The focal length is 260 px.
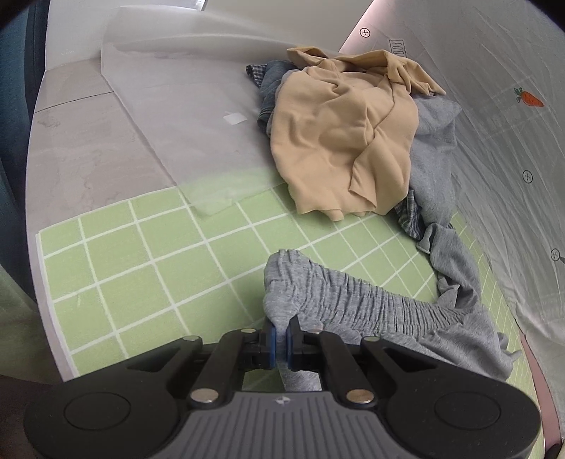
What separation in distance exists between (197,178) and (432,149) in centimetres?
31.9

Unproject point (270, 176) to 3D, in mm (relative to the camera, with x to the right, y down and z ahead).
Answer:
(-14, -82, 271)

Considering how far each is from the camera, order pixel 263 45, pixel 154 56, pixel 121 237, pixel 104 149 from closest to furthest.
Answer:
pixel 121 237
pixel 104 149
pixel 154 56
pixel 263 45

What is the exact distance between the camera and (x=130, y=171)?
20.2 cm

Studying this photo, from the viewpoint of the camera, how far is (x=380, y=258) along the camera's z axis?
0.944ft

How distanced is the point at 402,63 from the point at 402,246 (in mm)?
278

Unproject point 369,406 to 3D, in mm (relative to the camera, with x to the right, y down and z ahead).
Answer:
(21, 37, 54)

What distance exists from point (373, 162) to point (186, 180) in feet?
0.66

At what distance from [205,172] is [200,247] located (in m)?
0.08

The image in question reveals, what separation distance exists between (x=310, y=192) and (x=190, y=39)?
1.190 feet

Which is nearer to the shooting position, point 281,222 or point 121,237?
point 121,237

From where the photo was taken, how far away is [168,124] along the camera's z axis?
0.25m

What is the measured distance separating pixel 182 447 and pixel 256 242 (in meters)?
0.19

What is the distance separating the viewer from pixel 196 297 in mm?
179

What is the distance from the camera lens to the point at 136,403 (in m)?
0.05

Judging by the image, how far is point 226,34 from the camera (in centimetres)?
33.6

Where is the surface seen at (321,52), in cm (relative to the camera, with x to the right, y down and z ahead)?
(7.3, -38.6, 39.1)

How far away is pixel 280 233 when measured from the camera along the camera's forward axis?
24.1cm

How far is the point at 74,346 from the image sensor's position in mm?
122

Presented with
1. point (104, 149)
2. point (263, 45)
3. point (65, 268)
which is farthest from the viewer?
point (263, 45)

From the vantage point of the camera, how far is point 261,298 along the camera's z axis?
0.20m

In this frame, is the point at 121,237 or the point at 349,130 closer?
the point at 121,237
